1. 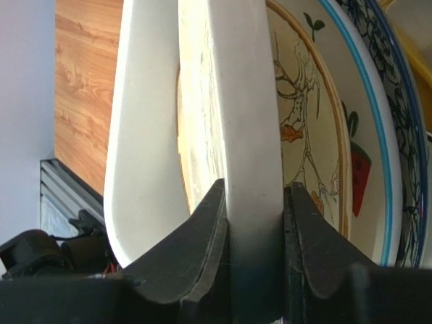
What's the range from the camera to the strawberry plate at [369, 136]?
7.3 inches or so.
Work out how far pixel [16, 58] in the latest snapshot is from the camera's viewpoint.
Roughly 35.1 inches.
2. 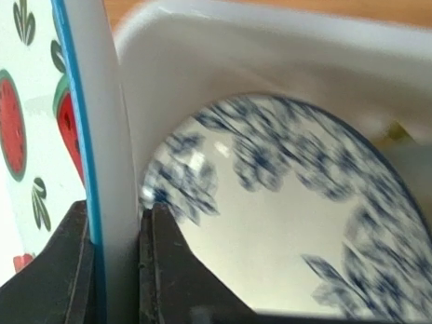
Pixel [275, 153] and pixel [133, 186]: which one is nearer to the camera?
It looks like pixel [133, 186] is nearer.
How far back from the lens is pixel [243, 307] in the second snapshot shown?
3.3 inches or so.
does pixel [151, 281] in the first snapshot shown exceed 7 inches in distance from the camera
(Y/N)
N.
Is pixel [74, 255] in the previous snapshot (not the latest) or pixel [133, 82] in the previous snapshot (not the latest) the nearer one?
Pixel [133, 82] in the previous snapshot (not the latest) is nearer the lens.
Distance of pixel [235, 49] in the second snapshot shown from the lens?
Roughly 13.9 inches from the viewpoint.
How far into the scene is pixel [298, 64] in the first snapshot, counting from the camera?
That's 7.4 inches.
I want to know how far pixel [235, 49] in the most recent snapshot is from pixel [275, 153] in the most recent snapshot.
2.8 inches or so.
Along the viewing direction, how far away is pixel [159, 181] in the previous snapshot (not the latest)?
Approximately 14.2 inches.
